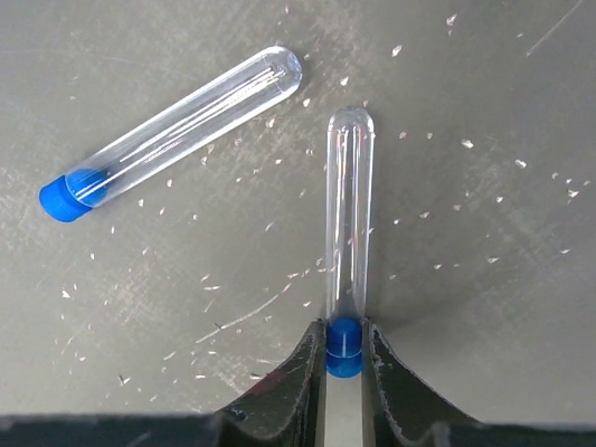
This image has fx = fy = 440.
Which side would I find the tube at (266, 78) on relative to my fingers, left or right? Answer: Left.
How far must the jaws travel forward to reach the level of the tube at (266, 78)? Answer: About 3.5 centimeters.
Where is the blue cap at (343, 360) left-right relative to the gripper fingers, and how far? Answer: 0.1 centimeters left.
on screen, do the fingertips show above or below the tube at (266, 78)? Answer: Below.
